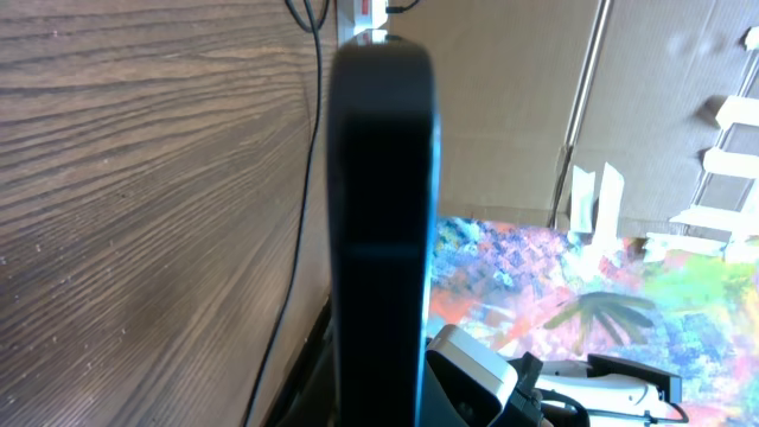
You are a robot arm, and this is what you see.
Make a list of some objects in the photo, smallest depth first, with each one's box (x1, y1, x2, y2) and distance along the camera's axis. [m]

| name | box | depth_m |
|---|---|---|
| brown cardboard sheet | [572, 0, 759, 236] | 0.811 |
| brown cardboard sheet | [389, 0, 600, 225] | 0.863 |
| white tape strip | [703, 148, 759, 179] | 0.866 |
| white tape strip | [670, 205, 759, 235] | 0.915 |
| white tape strip | [592, 164, 624, 247] | 0.927 |
| white tape strip | [570, 166, 595, 234] | 0.942 |
| white tape strip | [644, 232, 726, 262] | 0.983 |
| colorful painted canvas | [427, 218, 759, 426] | 1.107 |

